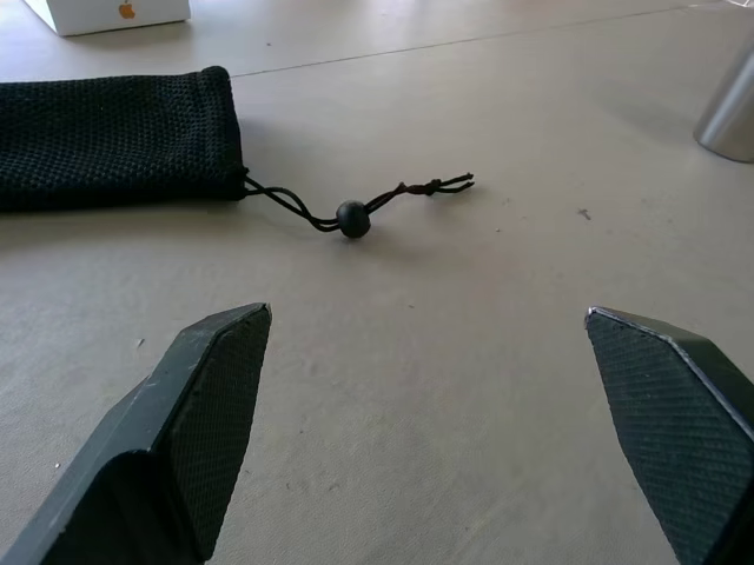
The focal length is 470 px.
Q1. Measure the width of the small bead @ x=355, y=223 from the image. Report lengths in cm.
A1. 1.3

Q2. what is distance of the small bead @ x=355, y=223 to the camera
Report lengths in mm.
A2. 179

